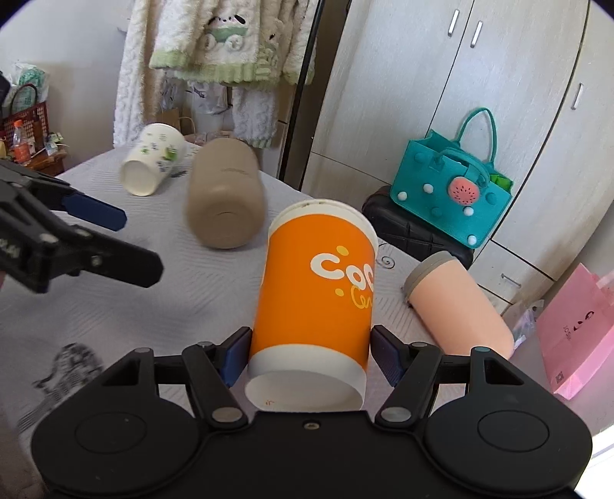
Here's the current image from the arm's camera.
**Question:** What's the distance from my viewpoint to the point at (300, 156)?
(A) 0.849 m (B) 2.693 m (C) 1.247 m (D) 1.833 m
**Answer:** C

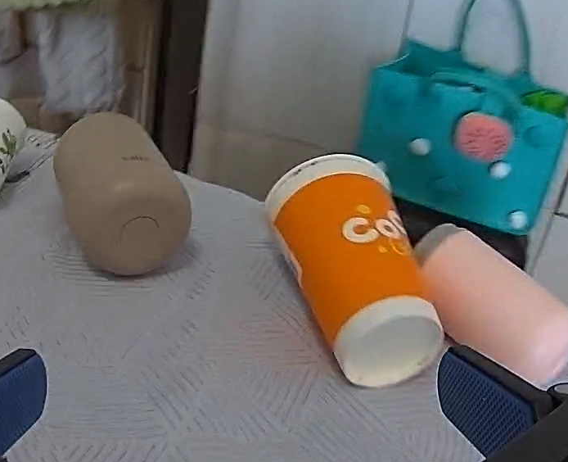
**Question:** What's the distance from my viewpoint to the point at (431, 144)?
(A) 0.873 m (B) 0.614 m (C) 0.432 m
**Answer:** A

